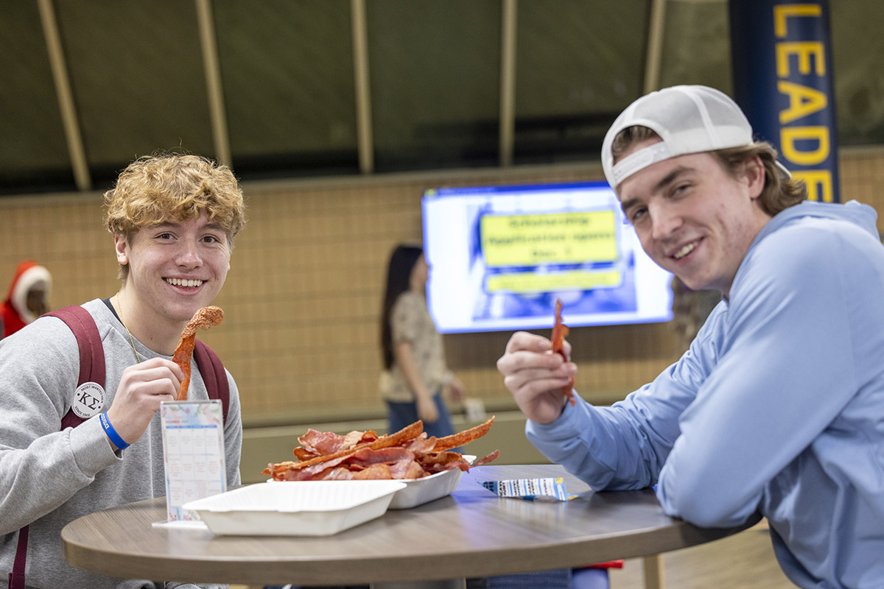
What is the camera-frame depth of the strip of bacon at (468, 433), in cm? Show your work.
Edge pixels: (432, 449), (491, 425)
Real size parallel to the image plane ≈ 11.2 cm
Apparent size = √((491 − 432)² + (449 − 425)²) = 64 px
Focal length ≈ 800 px
Distance from the camera = focal length × real size / apparent size = 800 × 11.2 / 64 = 140.0 cm
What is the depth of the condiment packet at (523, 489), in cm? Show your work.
Edge pixels: (481, 485), (565, 489)
Real size parallel to the image plane ≈ 14.3 cm
Apparent size = √((565 − 481)² + (489 − 485)²) = 84 px
Distance from the camera = focal length × real size / apparent size = 800 × 14.3 / 84 = 136.2 cm
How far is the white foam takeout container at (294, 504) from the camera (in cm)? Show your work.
Edge pixels: (183, 506), (390, 504)
Real size parallel to the image plane ≈ 29.1 cm
Apparent size = √((390 − 183)² + (506 − 504)²) = 207 px
Distance from the camera = focal length × real size / apparent size = 800 × 29.1 / 207 = 112.5 cm
